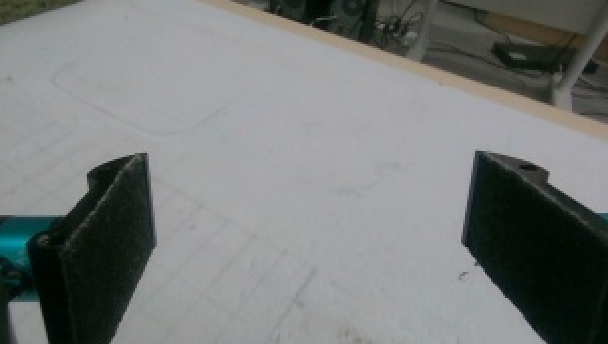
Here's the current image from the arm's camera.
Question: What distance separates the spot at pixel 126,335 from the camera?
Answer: About 0.191 m.

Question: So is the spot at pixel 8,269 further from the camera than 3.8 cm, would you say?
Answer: Yes.

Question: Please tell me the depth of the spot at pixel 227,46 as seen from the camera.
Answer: About 0.423 m.

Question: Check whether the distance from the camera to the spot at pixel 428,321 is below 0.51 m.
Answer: Yes.

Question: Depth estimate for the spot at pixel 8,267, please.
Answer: About 0.065 m.

